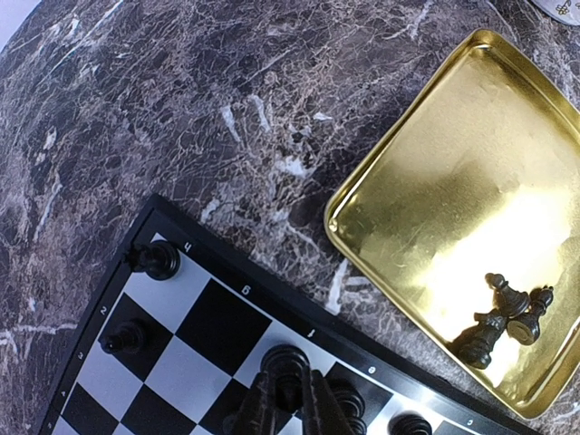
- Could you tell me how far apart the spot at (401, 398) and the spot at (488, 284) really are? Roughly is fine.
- approx. 71 mm
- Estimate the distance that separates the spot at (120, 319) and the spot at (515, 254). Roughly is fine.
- approx. 202 mm
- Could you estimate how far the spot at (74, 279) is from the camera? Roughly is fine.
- approx. 149 mm
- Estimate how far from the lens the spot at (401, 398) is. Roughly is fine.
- approx. 114 mm
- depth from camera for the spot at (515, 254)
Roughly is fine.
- approx. 133 mm
